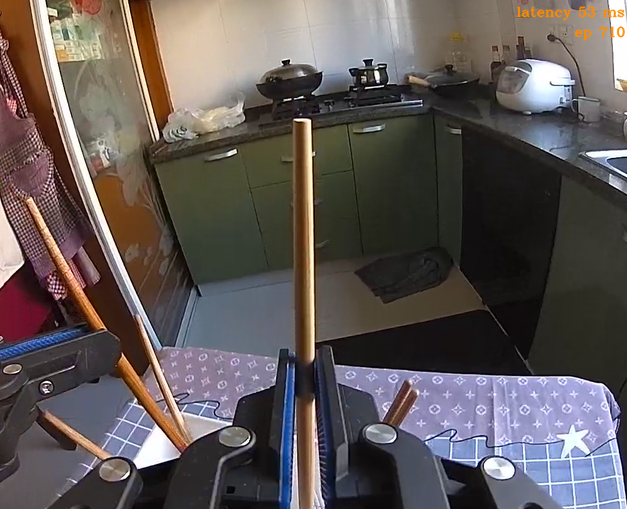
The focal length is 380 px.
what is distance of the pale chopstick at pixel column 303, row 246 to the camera 11.0 cm.
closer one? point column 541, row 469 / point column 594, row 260 Point column 541, row 469.
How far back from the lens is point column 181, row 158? 158.0 cm.
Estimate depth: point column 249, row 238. 181.7 cm.
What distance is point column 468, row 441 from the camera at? 32.9 cm.
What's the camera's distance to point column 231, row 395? 43.9 cm.
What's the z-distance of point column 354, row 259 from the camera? 193.3 cm.
